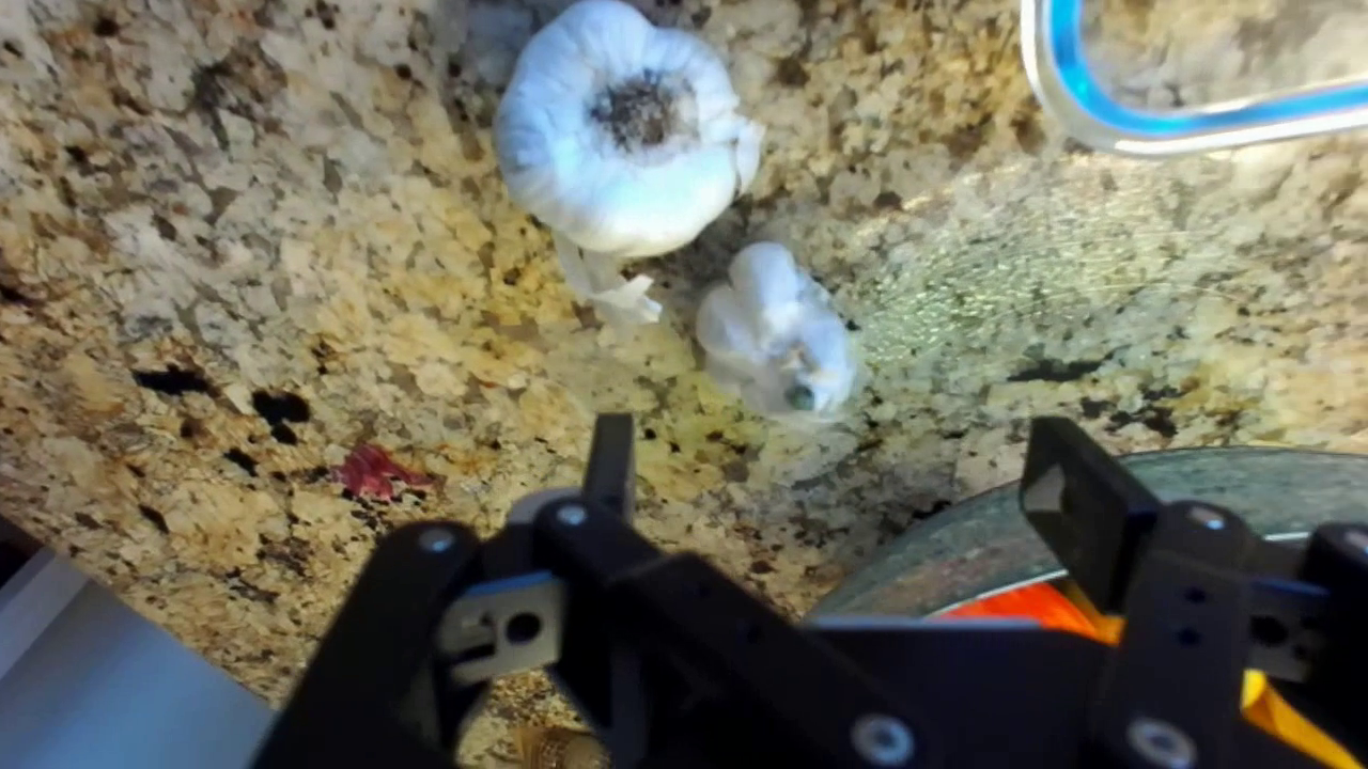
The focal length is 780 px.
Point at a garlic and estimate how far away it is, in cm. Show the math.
Pixel: (628, 145)
Edge pixels: (511, 80), (714, 218)
Span in pixels = sqrt((714 - 511)^2 + (218 - 80)^2) = 245 px
Physical span ≈ 5.8 cm
Distance = focal length * physical span / span in pixels = 780 * 5.8 / 245 = 18.5 cm
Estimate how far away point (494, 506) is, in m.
0.323
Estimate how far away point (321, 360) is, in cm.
28.5
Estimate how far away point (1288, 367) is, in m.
0.244
